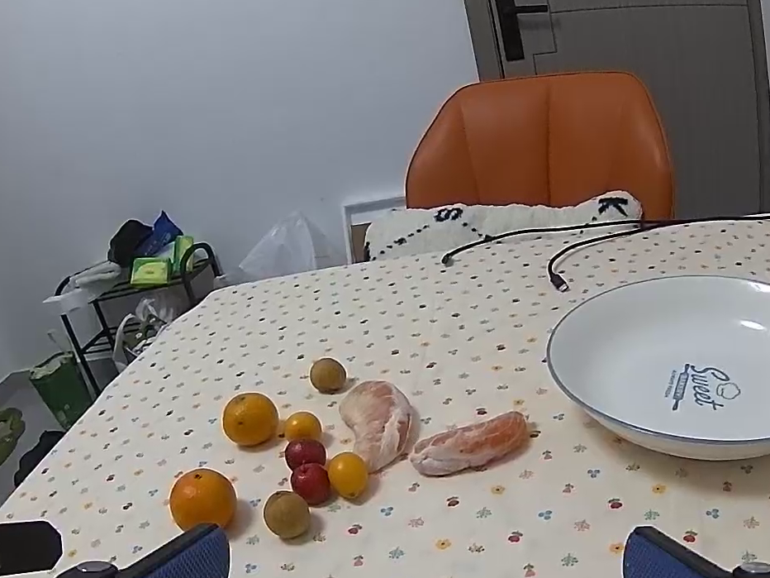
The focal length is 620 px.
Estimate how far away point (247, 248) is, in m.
2.059
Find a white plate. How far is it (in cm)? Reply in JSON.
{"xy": [692, 367], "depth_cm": 39.6}
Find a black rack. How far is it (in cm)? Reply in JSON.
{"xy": [100, 345], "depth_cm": 224.1}
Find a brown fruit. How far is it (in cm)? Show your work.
Pixel: (283, 513)
Edges: (269, 497), (304, 532)
Apparent size = sqrt((304 - 269)^2 + (532 - 497)^2) = 49 px
Real size ≈ 2.8 cm
Distance from the camera = focal length * real size / apparent size = 620 * 2.8 / 49 = 35.4 cm
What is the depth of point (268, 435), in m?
0.428
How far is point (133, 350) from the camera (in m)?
1.840
